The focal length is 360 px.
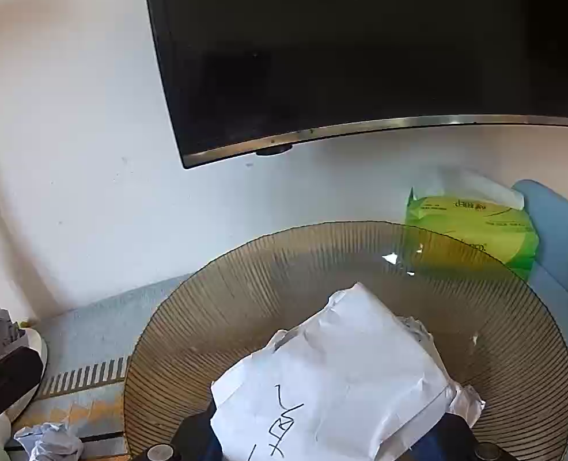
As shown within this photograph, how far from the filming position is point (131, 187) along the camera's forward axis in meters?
0.332

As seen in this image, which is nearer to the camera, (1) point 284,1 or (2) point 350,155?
(1) point 284,1

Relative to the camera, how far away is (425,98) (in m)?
0.220

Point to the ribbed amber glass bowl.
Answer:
(519,345)

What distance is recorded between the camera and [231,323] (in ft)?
0.866

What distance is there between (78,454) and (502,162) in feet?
1.675

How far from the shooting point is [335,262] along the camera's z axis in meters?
0.289

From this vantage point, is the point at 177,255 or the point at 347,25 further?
the point at 177,255

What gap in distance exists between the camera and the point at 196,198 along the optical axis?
1.141 ft

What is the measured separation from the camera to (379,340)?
0.081 metres

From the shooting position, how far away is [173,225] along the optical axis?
0.358 metres

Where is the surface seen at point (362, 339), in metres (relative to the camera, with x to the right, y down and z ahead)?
(0.019, 0.026, 0.082)

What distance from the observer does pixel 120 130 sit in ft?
0.999

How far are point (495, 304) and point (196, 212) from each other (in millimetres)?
283

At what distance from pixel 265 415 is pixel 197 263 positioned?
0.319m

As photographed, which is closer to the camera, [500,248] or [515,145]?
[500,248]

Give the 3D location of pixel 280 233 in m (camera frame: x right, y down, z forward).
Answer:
(-0.003, 0.002, 0.290)

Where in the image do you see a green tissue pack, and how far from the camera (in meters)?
(476,230), 0.273 meters

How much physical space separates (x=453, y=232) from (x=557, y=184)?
0.247m
